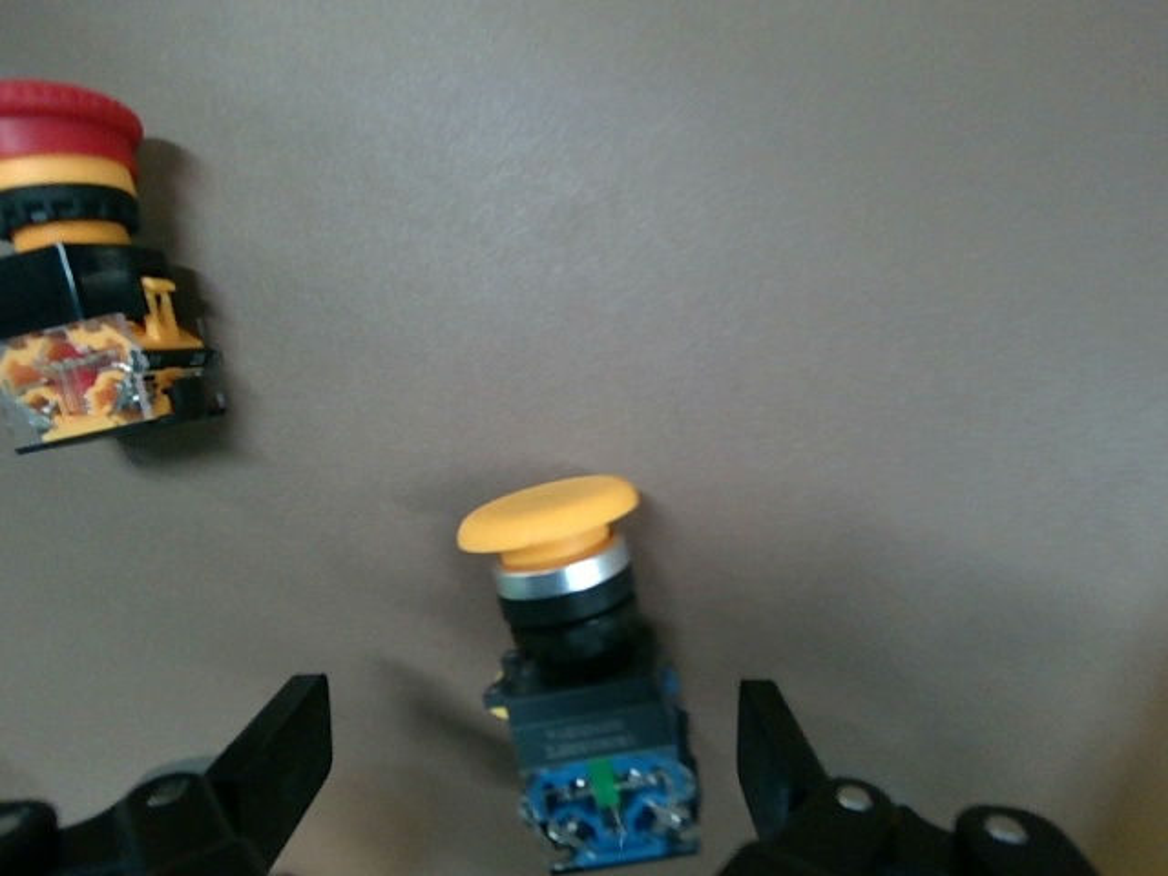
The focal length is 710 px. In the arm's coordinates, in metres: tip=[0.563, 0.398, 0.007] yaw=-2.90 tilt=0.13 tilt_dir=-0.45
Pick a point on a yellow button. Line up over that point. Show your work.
Yellow button: pixel (575, 667)
Spot straight below the gripper: (542, 697)
Gap right in the image: about 0.010 m
Gap up in the image: about 0.014 m
Image right, in the arm's axes = (cos(yaw), sin(yaw)) = (cos(-2.90), sin(-2.90)) = (-0.971, -0.239)
Image up, in the arm's axes = (-sin(yaw), cos(yaw)) = (0.239, -0.971)
Move = gap right * image right + gap up * image up = 0.010 * (-0.971, -0.239) + 0.014 * (0.239, -0.971) = (-0.006, -0.016) m
Goal = tip + move = (0.563, 0.398) + (-0.006, -0.016) = (0.557, 0.382) m
Distance to move = sqrt((-0.006)^2 + (-0.016)^2) = 0.017 m
Lined up already (within 0.02 m)? 0.017 < 0.02, so yes
